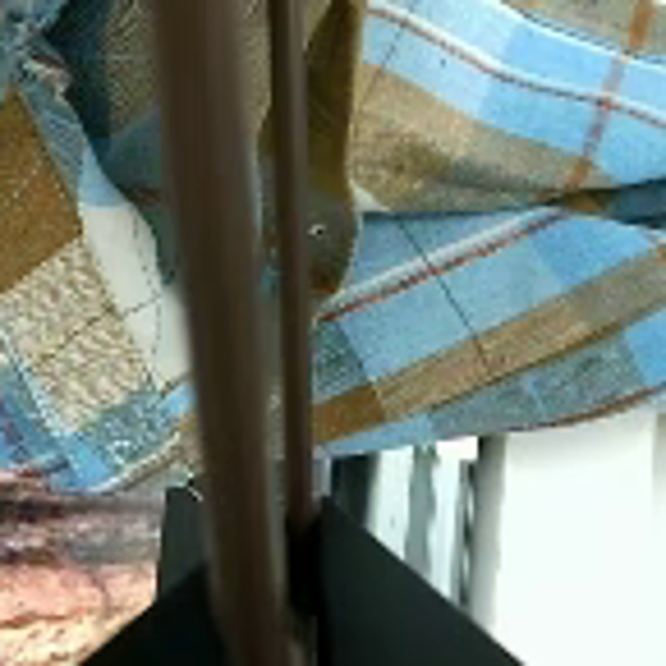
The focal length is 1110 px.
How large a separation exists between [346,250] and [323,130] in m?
0.032

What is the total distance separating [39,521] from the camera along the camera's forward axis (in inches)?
11.64

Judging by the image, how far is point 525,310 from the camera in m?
0.304

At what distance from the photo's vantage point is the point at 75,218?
0.807ft

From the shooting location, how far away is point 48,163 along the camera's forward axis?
0.805ft

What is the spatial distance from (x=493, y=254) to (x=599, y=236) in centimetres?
3.3

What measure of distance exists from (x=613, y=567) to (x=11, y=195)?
242mm

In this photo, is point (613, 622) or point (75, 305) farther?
point (613, 622)

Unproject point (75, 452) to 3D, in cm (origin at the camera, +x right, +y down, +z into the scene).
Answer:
(-5.8, 2.7, 24.8)

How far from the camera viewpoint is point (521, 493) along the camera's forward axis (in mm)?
364

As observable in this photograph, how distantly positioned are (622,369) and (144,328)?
138 mm

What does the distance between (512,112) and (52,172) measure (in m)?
0.145

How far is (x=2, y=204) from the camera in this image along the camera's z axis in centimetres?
24.2

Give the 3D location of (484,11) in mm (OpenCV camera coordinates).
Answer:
(46, -97, 340)

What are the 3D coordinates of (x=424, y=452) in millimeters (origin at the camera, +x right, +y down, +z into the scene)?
(29, 38, 351)

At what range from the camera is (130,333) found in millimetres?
248

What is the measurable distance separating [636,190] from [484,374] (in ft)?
0.310

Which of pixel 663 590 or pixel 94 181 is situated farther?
pixel 663 590

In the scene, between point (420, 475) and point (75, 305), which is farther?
point (420, 475)

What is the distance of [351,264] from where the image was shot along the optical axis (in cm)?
30.0

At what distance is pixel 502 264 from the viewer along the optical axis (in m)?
0.309
